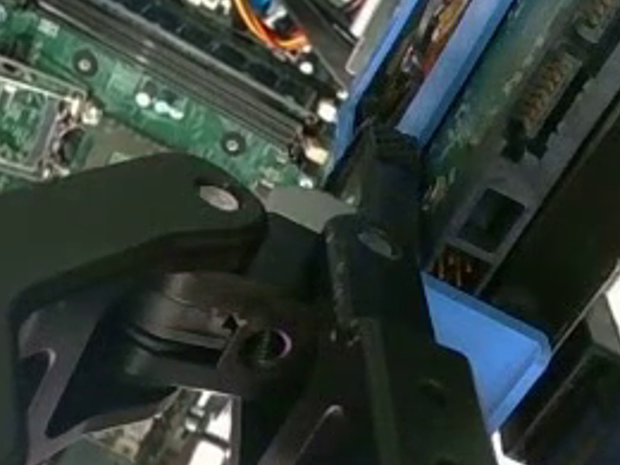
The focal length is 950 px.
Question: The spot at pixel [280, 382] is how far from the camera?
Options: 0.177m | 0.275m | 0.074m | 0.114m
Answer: 0.114m

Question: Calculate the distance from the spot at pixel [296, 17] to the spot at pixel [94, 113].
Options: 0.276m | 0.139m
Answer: 0.139m

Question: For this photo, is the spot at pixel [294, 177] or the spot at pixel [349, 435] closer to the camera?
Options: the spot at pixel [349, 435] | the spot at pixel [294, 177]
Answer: the spot at pixel [349, 435]

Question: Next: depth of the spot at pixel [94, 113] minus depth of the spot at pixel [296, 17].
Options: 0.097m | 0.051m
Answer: 0.097m

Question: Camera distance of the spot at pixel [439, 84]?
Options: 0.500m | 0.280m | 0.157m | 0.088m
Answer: 0.157m

